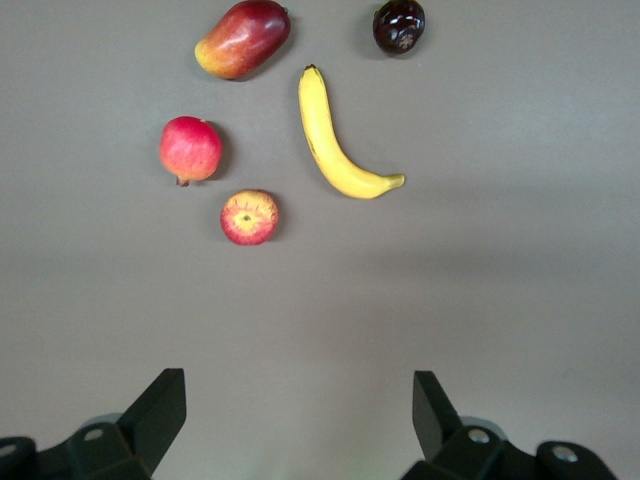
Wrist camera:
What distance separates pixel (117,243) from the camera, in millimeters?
~566 millimeters
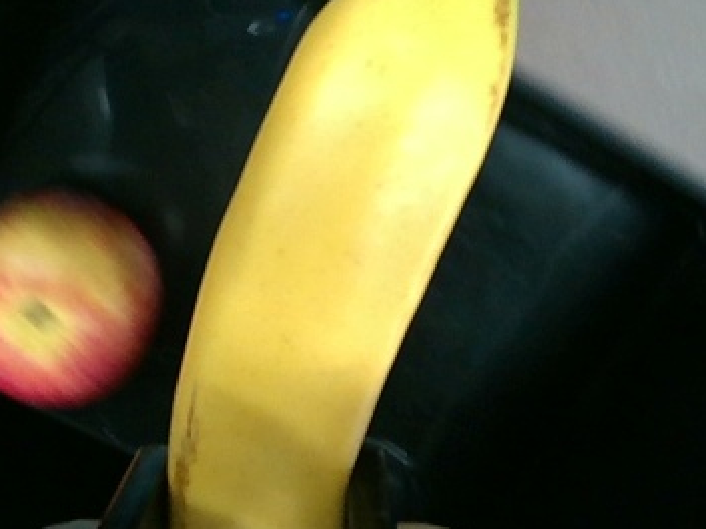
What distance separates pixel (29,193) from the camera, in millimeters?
~317 millimeters
